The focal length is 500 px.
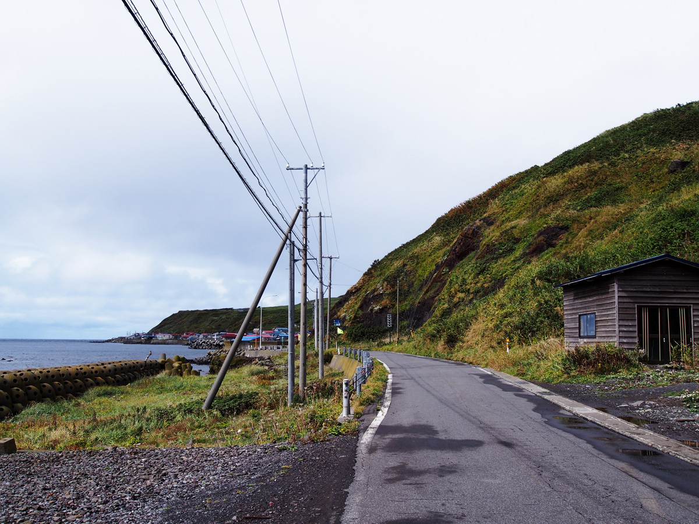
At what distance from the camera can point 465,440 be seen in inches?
345

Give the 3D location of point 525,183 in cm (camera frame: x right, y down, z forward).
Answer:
(2342, -1053, 6638)

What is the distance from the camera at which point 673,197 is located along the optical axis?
3600 cm

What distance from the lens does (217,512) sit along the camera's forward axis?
559 cm

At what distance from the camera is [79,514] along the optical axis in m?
5.84

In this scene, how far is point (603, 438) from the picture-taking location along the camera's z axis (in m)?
8.84

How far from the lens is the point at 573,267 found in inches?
1152

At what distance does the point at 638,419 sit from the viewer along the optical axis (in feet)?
34.1

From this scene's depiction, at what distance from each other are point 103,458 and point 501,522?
7218mm

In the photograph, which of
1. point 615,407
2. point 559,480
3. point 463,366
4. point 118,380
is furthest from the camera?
point 118,380

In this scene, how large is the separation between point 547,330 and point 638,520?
21996 millimetres

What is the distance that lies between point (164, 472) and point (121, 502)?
141 centimetres

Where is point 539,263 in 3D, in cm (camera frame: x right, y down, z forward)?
(1444, 11, 3778)

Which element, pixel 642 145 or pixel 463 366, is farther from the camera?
pixel 642 145

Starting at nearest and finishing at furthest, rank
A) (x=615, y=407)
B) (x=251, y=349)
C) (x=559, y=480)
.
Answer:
(x=559, y=480) → (x=615, y=407) → (x=251, y=349)

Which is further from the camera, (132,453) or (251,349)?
(251,349)

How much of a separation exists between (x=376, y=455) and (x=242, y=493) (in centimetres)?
241

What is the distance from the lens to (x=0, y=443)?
30.5 ft

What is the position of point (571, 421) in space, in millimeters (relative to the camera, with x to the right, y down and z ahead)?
(4693, 3373, 10539)

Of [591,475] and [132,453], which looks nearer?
[591,475]

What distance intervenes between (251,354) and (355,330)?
47.0 ft

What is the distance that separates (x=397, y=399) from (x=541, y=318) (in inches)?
599

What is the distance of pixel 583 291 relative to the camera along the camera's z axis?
67.0 ft
